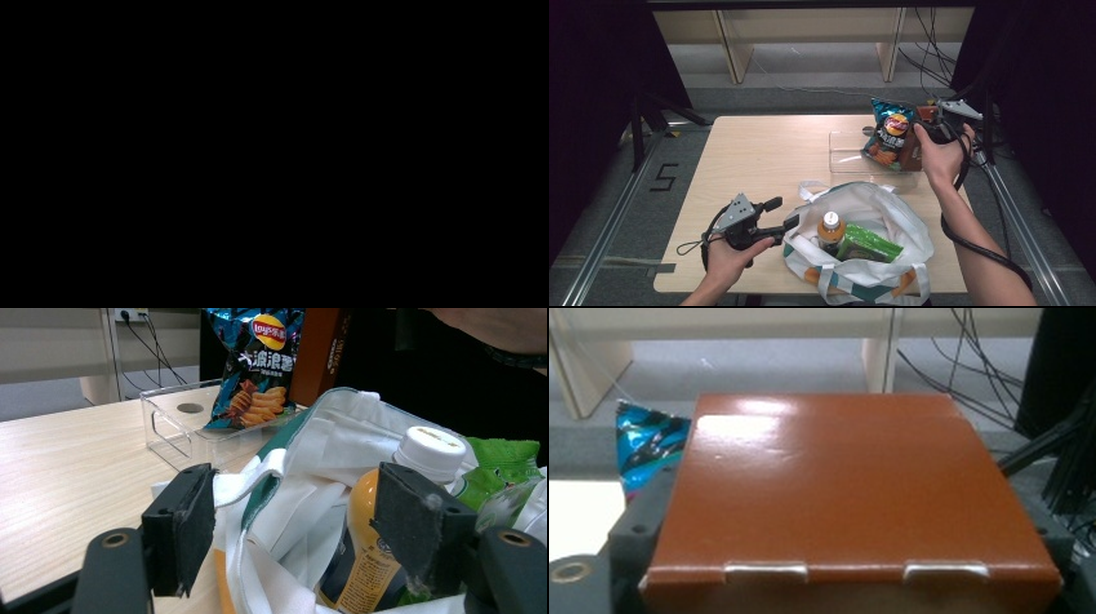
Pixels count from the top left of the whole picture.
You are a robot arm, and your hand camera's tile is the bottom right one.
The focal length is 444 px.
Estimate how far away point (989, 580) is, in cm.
6.4
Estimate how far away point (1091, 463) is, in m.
1.113
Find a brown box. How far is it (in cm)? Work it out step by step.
Position in the image: (848, 507)
Edge pixels: (655, 545), (1044, 545)
Apparent size = 1044 - 655 = 389 px
Real size ~ 5.9 cm
Distance = focal length * real size / apparent size = 444 * 5.9 / 389 = 6.7 cm
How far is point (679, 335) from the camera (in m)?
1.505
